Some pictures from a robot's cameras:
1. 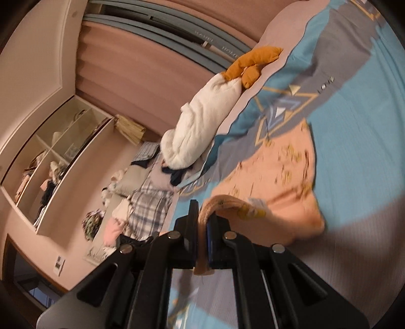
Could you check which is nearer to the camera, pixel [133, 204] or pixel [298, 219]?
Pixel [298, 219].
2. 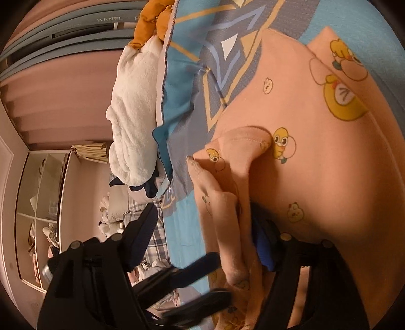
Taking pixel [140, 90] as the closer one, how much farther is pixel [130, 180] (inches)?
~6.8 inches.
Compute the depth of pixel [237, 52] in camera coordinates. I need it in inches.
~5.5 inches.
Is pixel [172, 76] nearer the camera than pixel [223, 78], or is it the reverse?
Pixel [223, 78].
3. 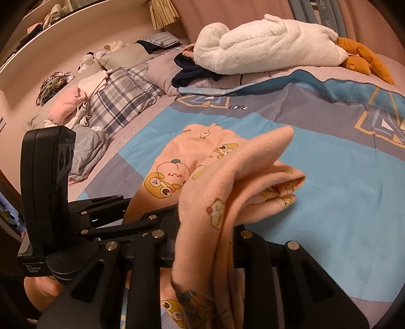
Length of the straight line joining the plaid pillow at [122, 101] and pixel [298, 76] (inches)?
~25.6 inches.
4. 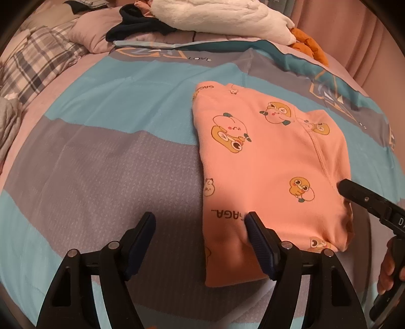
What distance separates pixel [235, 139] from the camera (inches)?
~5.2 inches.
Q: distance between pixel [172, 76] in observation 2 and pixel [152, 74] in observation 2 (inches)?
~5.6 inches.
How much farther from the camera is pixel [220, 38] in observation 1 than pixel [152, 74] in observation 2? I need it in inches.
17.5 inches.
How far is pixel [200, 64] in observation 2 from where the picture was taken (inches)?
~8.5 inches.
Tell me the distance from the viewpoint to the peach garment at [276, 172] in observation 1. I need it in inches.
~10.4 inches.
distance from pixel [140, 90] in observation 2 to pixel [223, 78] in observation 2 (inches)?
~10.2 inches.
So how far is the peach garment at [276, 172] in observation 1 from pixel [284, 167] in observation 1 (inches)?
~0.8 inches.
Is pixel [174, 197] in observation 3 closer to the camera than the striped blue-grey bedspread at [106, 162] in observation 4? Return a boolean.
False
